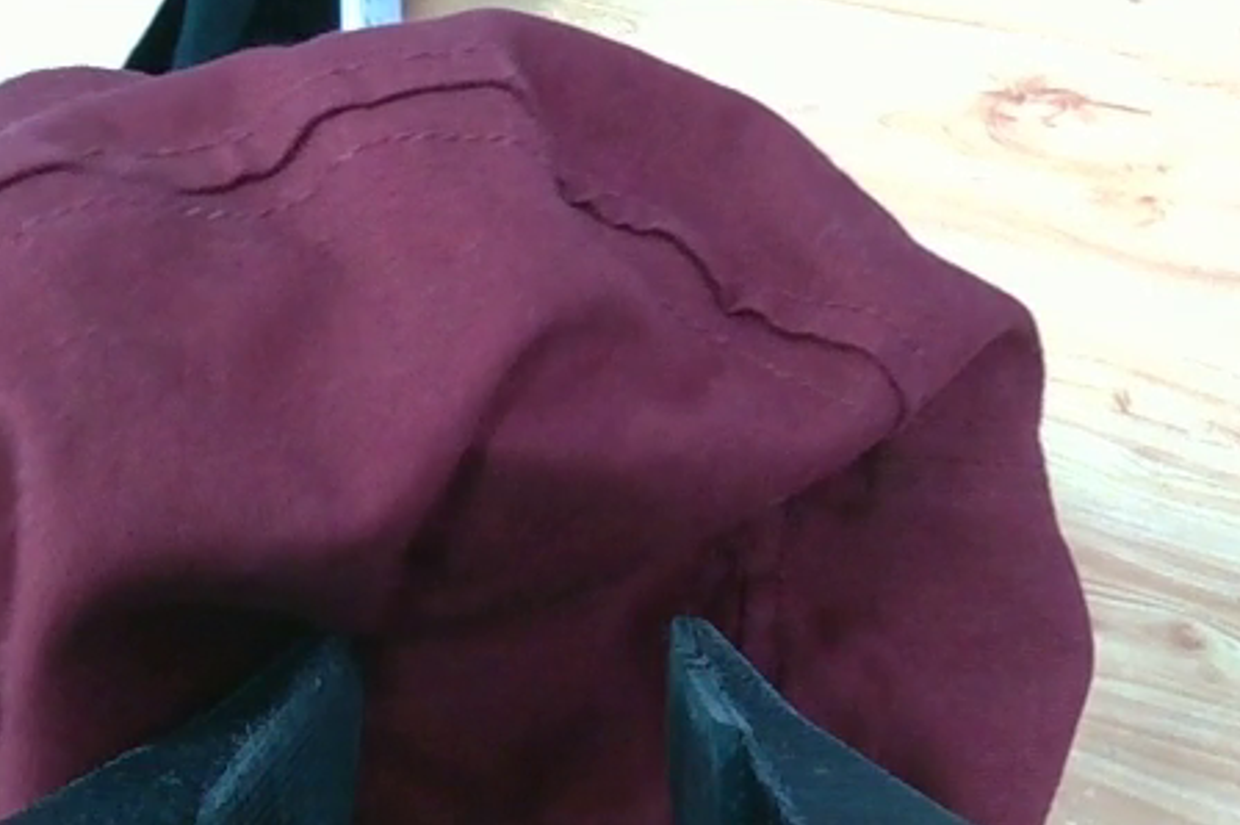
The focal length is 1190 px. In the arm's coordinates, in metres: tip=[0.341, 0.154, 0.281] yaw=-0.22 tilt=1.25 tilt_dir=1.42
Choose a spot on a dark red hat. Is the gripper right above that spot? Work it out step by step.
Dark red hat: at (399, 333)
Going straight down, the gripper lands at: (516, 647)
Offset right in the picture ≈ -0.004 m
Offset up in the picture ≈ 0.026 m
Picture right, in the arm's axes = (cos(yaw), sin(yaw)) = (cos(-0.22), sin(-0.22)) = (0.976, -0.218)
Picture up, in the arm's axes = (-sin(yaw), cos(yaw)) = (0.218, 0.976)
Move = offset right * picture right + offset up * picture up = -0.004 * (0.976, -0.218) + 0.026 * (0.218, 0.976) = (0.002, 0.026) m
New position = tip + move = (0.341, 0.154) + (0.002, 0.026) = (0.343, 0.180) m
Distance to move = sqrt(0.002^2 + 0.026^2) = 0.026 m
Lined up (within 0.02 m)? 0.026 >= 0.02, so no
